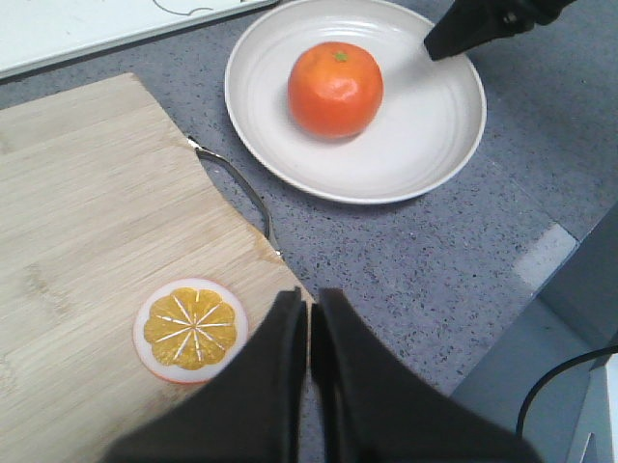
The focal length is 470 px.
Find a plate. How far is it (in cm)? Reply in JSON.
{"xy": [423, 134], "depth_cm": 39.0}
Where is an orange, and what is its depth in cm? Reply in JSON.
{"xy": [335, 86], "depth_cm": 32.6}
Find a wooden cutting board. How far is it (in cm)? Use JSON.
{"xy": [112, 211], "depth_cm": 28.3}
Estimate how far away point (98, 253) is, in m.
0.267
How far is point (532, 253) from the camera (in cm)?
36.4
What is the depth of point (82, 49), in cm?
35.3
